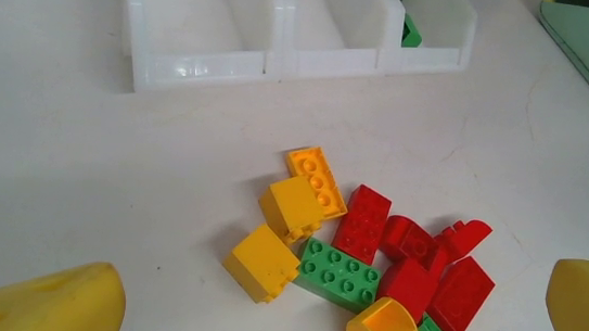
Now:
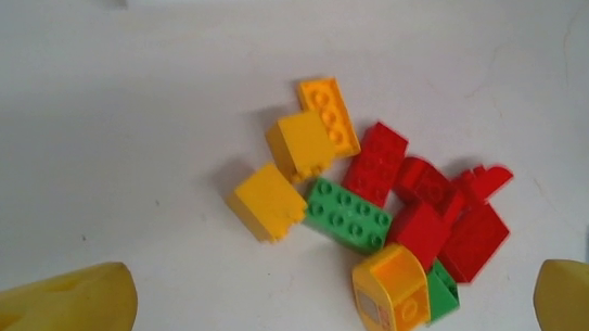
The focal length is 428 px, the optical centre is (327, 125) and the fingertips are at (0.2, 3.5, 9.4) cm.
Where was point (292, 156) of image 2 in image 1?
[284, 218]
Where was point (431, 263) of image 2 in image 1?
[421, 317]
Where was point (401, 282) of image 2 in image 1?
out of view
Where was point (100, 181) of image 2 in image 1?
[104, 249]
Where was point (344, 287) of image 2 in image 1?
out of view
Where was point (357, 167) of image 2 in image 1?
[345, 228]
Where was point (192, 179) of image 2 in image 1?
[190, 245]
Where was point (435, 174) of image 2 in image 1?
[418, 230]
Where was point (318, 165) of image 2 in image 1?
[309, 226]
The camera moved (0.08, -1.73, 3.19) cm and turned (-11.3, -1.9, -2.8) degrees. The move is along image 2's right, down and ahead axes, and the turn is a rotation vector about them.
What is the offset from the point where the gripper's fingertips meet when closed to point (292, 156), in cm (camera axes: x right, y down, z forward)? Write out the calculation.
Same point in image 1: (284, 218)
Lens distortion: small
Without the rotation = (284, 218) rotated by (11.3, 1.9, 2.8) degrees = (297, 130)
Parallax in y = 130 − 156 = -26 px
Pixels from centre = 130 − 125 = 5 px
Depth = (focal length × move down − pixels from centre × move ahead) / parallax = (428 × (-1.73) − 5 × 3.19) / (-26) = (-740.44 − 15.95) / (-26) = -756.39 / (-26) = 29.1 cm
Right of the camera = (x − centre x) × depth / focal length = (292 − 327) × 29.1 / 428 = -2.4 cm
Down from the camera = (y − centre y) × depth / focal length = (156 − 125) × 29.1 / 428 = 2.1 cm
From the fingertips = (right, down, depth) − fingertips = (-2.4, 2.1, 29.1) − (0.2, 3.5, 9.4) = (-2.6, -1.4, 19.7) cm
Would closing now pinch that exact spot? no
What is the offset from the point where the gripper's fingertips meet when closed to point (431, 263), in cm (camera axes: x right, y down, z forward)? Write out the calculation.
Same point in image 1: (421, 317)
Lens distortion: small
Without the rotation = (421, 317) rotated by (11.3, 1.9, 2.8) degrees = (422, 228)
Parallax in y = 228 − 263 = -35 px
Pixels from centre = 228 − 125 = 103 px
Depth = (focal length × move down − pixels from centre × move ahead) / parallax = (428 × (-1.73) − 103 × 3.19) / (-35) = (-740.44 − 328.57) / (-35) = -1069.01 / (-35) = 30.5 cm
Right of the camera = (x − centre x) × depth / focal length = (431 − 327) × 30.5 / 428 = 7.4 cm
Down from the camera = (y − centre y) × depth / focal length = (263 − 125) × 30.5 / 428 = 9.8 cm
From the fingertips = (right, down, depth) − fingertips = (7.4, 9.8, 30.5) − (0.2, 3.5, 9.4) = (7.2, 6.3, 21.1) cm
Would closing now pinch that exact spot? no
